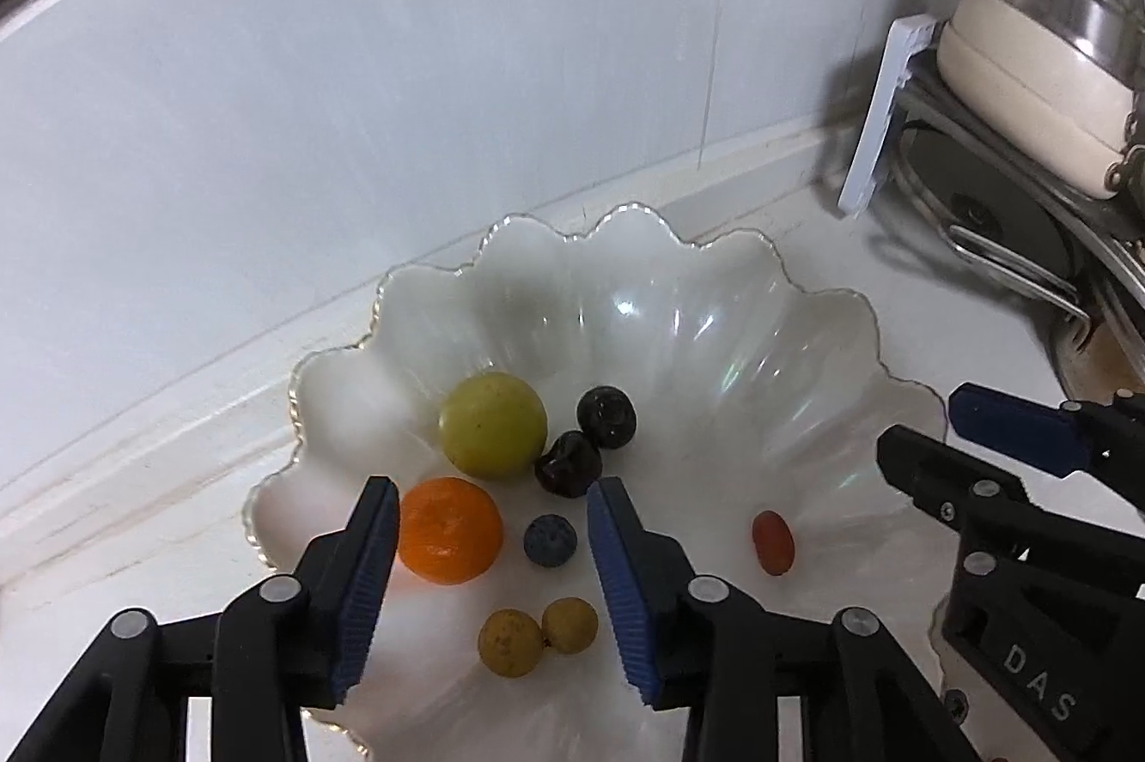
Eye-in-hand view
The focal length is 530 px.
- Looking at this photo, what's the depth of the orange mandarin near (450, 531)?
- 19.8 cm.
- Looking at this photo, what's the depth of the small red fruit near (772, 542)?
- 19.6 cm.
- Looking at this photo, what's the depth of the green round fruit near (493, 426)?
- 22.0 cm.
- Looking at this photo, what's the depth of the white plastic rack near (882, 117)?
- 25.2 cm.
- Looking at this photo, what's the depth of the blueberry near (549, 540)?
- 21.0 cm.
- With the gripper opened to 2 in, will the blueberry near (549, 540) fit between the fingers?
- Yes.
